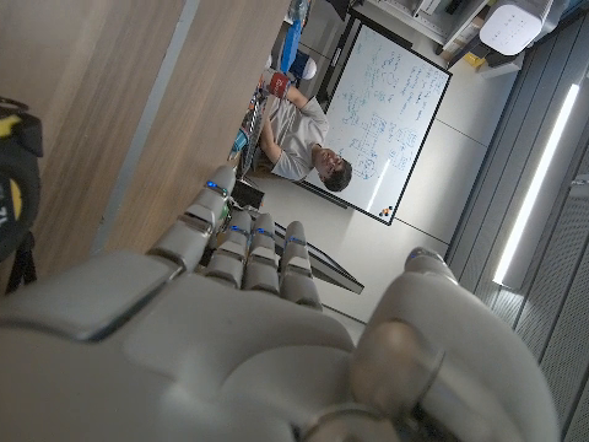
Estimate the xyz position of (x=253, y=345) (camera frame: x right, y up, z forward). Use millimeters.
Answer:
(-9, -26, 62)

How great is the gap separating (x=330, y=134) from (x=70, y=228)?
72.57 inches

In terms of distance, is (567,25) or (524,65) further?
(524,65)

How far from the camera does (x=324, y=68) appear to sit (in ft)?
6.747

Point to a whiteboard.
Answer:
(393, 117)

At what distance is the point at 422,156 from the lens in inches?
82.87

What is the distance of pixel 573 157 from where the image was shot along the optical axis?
1408mm

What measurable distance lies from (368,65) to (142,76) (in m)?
2.022

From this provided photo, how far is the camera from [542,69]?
1877 millimetres

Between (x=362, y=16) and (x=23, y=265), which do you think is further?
(x=362, y=16)

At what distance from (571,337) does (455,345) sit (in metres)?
1.707

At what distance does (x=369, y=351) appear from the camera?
5.1 cm

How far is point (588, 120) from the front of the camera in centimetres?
140.4

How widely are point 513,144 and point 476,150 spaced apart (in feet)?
0.852

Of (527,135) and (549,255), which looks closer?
(549,255)

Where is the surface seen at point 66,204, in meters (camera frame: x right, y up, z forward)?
(-0.155, 0.010, 0.203)

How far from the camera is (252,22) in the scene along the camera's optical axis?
380 millimetres

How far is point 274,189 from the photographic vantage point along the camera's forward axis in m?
2.101
